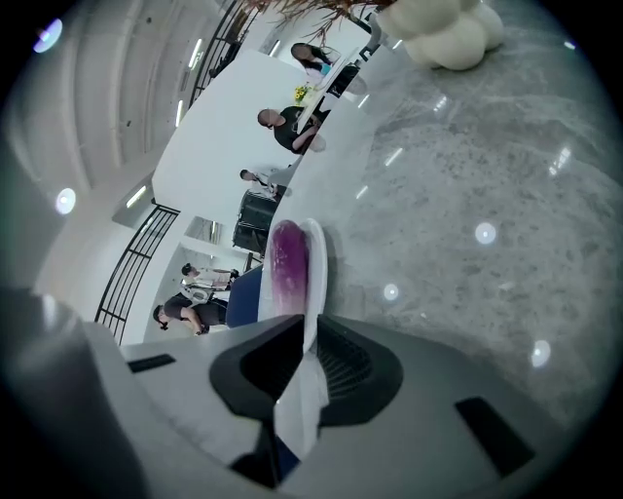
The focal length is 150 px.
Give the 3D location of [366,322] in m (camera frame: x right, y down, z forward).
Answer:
(0.041, 0.055, 0.097)

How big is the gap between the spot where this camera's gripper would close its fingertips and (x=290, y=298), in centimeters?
5.1

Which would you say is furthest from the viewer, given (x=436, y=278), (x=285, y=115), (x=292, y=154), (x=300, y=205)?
(x=292, y=154)

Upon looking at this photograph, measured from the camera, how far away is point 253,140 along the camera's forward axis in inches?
91.91

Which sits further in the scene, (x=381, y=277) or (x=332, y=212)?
(x=332, y=212)

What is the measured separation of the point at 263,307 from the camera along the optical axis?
0.380 metres

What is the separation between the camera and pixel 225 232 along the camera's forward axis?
6.650 metres

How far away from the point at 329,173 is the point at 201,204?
427.5cm

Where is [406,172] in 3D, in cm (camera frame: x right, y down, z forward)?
(7.8, -6.1, 10.1)

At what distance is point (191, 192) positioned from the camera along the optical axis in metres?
2.956

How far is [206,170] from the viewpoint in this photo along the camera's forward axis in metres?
2.616

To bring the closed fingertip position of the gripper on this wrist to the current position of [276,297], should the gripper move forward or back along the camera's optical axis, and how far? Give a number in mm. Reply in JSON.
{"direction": "forward", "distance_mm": 52}

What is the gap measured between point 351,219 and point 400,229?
6.0cm

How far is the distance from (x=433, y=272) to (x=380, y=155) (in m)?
0.128

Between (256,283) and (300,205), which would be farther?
(256,283)

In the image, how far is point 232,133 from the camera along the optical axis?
2.156m

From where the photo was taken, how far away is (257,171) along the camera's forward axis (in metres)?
2.801

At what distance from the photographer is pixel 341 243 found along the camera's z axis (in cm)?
15.6

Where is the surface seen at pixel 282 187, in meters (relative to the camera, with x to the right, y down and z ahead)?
(-0.527, -1.098, 2.601)

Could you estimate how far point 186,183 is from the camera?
108.56 inches

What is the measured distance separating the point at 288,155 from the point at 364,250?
3.138 meters

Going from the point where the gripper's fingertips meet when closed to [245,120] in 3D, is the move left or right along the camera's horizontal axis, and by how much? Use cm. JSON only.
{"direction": "left", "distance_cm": 116.7}

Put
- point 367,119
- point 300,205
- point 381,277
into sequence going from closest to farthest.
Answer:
point 381,277
point 367,119
point 300,205

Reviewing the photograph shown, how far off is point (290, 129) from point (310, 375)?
6.470ft

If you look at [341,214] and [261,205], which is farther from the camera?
[261,205]

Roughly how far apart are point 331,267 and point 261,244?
2853mm

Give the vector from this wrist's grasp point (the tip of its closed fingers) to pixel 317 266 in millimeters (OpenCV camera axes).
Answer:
(15, -30, 64)
